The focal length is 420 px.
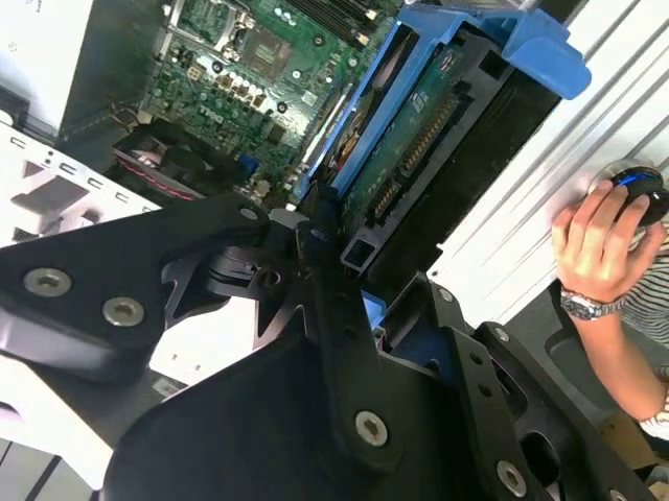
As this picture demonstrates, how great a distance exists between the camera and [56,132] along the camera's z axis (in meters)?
0.311

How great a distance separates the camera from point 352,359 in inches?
3.05

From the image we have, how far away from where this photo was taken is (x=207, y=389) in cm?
6.8

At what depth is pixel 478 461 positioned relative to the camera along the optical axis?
7.0 centimetres

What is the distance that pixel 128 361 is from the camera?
66mm

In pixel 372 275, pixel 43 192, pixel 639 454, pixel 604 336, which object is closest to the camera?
pixel 372 275

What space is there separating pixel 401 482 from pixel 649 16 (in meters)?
0.503

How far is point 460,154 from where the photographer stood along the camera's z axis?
0.376 ft

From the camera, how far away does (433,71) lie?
128 millimetres

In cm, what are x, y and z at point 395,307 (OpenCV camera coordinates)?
(2.0, 1.9, 13.3)

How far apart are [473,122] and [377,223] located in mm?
39

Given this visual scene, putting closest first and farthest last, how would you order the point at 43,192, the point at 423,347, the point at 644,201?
the point at 423,347 < the point at 43,192 < the point at 644,201

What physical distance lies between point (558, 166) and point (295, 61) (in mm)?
314

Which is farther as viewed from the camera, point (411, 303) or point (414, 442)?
point (411, 303)

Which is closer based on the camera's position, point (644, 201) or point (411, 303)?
point (411, 303)

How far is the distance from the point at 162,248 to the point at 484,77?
0.089 meters

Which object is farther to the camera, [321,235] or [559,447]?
[321,235]

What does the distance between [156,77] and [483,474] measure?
462 mm

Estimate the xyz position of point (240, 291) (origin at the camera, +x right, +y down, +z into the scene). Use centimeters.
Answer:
(-2.4, 1.2, 10.9)

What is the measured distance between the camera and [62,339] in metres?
0.062

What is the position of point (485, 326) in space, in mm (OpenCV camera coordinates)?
(45, 23, 123)

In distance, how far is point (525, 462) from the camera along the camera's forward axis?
0.245 feet

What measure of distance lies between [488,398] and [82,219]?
0.554m
